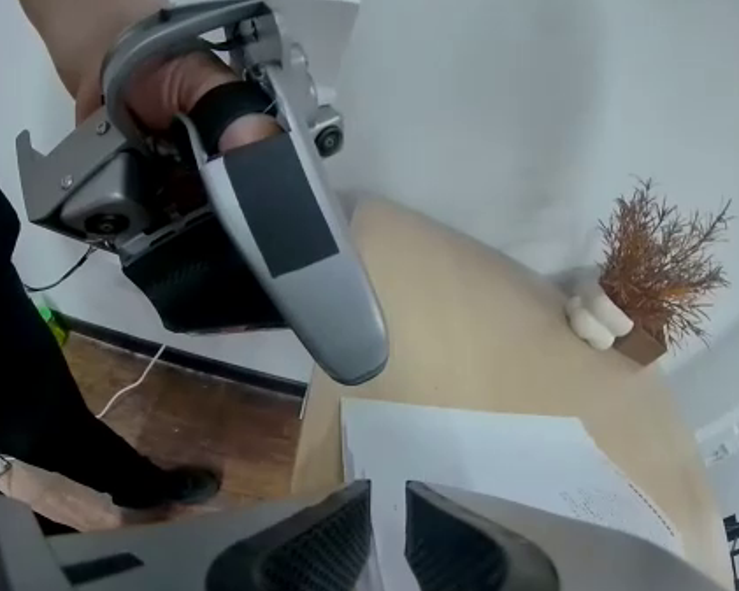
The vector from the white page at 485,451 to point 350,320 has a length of five inches.
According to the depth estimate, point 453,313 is eleven inches from the camera.
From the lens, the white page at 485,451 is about six inches away.
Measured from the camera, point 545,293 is seventeen inches away.
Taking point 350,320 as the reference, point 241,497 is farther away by twenty inches.
